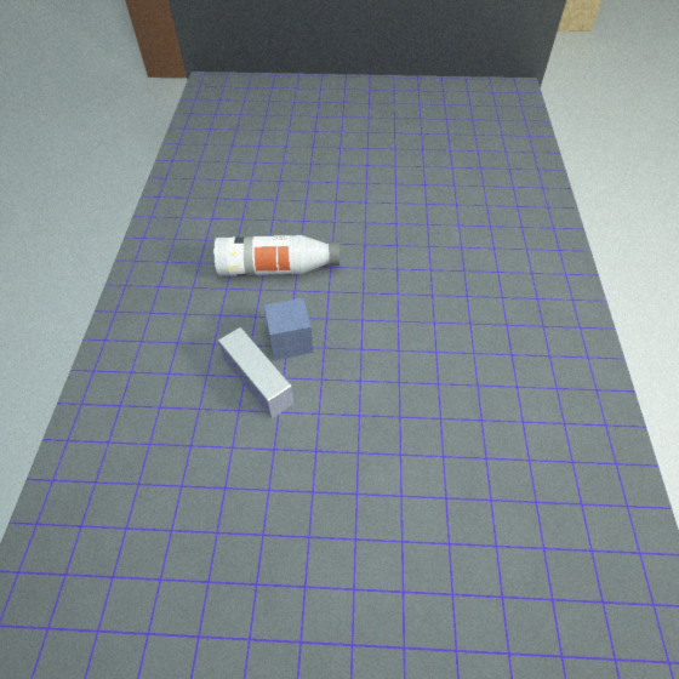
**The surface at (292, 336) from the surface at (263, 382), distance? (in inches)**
2.6

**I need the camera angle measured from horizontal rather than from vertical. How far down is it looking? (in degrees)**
54

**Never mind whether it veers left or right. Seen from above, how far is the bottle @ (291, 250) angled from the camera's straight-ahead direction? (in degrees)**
89

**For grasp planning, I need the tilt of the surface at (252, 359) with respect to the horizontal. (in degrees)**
0

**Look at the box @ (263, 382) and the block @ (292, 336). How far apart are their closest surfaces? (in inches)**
0.6

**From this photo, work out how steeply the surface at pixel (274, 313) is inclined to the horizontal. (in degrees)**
0

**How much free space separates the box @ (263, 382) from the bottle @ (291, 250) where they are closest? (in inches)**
3.9

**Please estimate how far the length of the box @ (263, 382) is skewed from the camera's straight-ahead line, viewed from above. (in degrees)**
38

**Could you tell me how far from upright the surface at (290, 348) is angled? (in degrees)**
0

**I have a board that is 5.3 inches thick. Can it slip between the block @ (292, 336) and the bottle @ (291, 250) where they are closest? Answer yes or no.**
No

